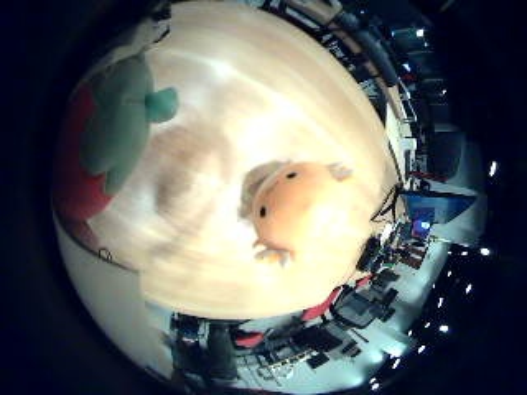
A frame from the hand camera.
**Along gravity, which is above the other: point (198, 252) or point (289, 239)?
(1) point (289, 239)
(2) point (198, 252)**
1

